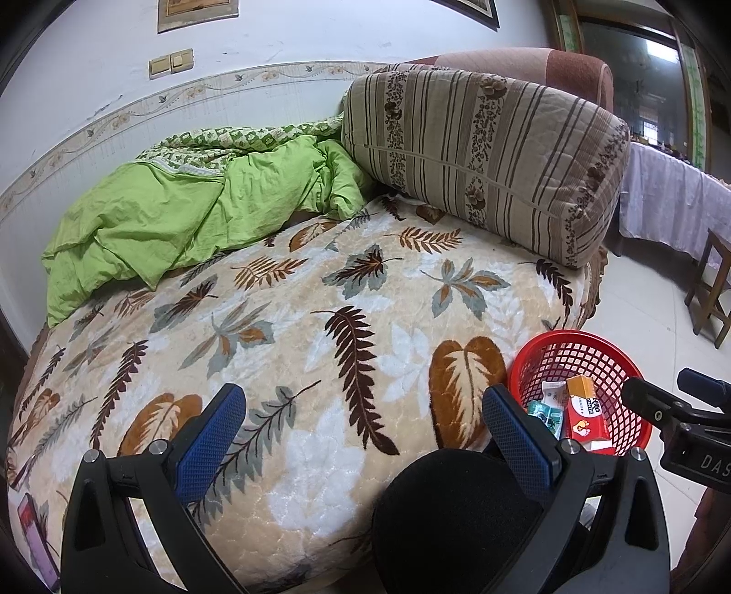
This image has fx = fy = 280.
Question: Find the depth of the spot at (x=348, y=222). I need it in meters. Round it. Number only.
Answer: 0.70

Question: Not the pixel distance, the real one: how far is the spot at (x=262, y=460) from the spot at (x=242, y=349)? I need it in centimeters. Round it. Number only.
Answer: 18

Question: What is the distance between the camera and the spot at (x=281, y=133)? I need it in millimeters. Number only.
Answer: 769

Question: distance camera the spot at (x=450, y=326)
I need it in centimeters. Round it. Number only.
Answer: 36

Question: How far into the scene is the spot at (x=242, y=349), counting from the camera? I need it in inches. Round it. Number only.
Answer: 14

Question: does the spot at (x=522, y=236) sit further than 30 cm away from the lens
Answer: Yes.

